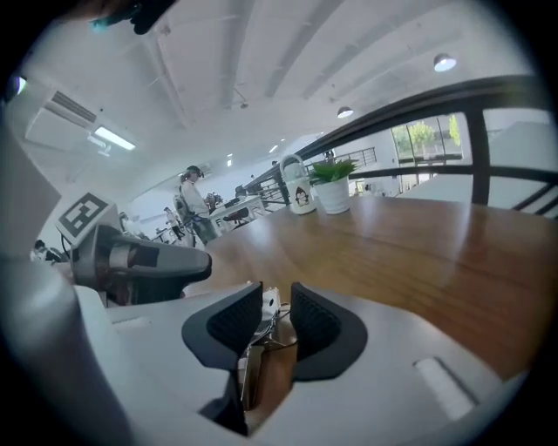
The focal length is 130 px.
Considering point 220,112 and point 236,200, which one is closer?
point 236,200

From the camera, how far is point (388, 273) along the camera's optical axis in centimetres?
13.4

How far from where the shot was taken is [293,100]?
3.227 metres

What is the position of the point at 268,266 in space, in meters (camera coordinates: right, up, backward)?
(-0.017, -0.093, -0.254)

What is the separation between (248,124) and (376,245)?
4.206 m

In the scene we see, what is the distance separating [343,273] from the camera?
17.1cm

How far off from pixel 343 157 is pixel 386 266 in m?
5.601

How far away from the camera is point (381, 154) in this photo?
13.764 ft

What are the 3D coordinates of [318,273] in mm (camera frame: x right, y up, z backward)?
(65, -82, -191)

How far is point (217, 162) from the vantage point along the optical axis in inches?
137.67

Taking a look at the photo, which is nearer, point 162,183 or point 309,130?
point 162,183

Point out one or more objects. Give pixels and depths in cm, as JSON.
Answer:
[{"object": "potted plant", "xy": [331, 185], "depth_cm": 32.7}, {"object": "white mug", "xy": [300, 193], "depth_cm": 44.4}]

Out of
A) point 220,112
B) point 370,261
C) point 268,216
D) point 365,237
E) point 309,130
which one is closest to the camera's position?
point 370,261

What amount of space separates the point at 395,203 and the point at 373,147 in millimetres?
6151

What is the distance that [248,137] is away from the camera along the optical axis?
341.3cm

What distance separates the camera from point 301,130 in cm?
378.6

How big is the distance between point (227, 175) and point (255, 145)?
126.4 centimetres

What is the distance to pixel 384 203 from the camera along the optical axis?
307mm
